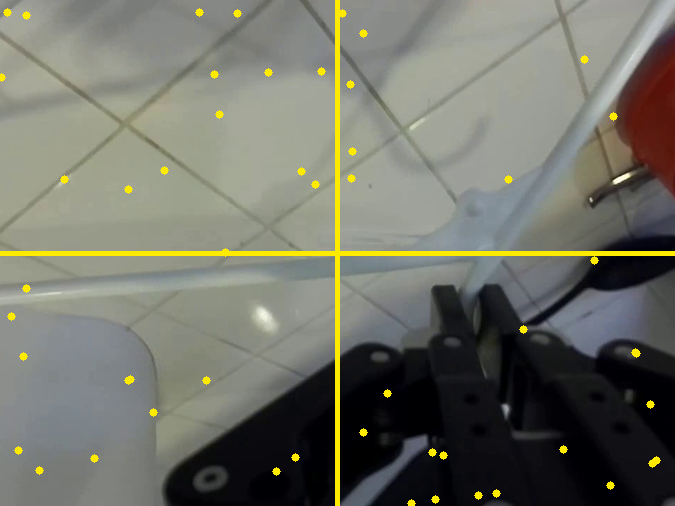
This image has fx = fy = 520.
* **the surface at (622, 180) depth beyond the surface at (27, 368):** 77 mm
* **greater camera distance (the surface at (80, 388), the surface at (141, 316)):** The surface at (141, 316)
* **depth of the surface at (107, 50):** 251 mm
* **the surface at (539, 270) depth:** 481 mm
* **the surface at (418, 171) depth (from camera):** 351 mm
